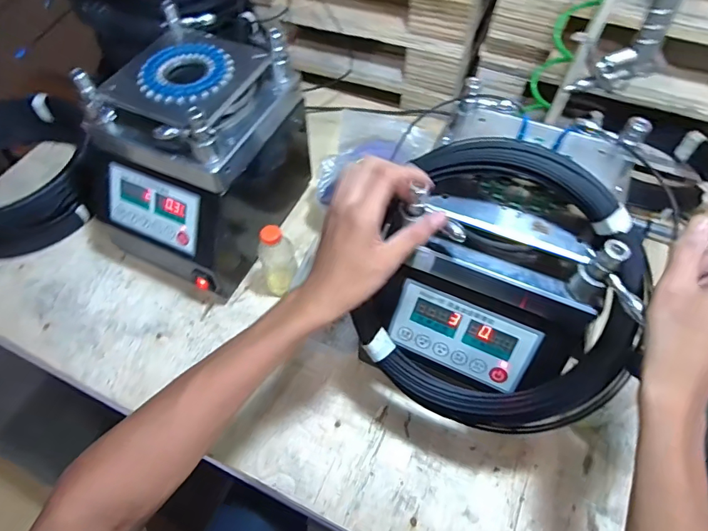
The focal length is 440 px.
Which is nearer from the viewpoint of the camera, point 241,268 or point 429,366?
point 429,366

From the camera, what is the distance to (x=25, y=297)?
704mm

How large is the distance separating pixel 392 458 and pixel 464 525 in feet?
0.36

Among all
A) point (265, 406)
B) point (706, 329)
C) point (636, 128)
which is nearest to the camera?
point (706, 329)

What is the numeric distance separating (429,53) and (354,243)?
0.75m

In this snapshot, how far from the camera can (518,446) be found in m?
0.58

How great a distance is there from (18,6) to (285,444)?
1.20m

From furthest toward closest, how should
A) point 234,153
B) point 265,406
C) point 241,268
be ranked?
1. point 241,268
2. point 265,406
3. point 234,153

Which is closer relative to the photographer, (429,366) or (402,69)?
(429,366)

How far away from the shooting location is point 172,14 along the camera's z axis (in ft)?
2.02

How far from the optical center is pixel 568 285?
0.43 meters

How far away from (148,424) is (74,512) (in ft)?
0.24

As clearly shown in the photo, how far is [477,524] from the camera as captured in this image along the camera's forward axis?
0.53m

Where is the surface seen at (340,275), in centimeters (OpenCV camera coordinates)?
(-1.2, 0.9, 39.0)

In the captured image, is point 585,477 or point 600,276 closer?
point 600,276

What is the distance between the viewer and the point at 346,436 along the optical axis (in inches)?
22.99

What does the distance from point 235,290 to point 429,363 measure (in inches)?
13.45

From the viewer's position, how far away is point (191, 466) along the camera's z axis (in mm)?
375

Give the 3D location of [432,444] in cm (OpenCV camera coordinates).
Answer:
(10.1, 23.3, 58.0)

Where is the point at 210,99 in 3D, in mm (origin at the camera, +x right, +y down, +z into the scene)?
(-177, -204, 537)

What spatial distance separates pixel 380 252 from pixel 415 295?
0.423 ft

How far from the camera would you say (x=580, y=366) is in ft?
1.51

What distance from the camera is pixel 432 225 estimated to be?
39.2cm
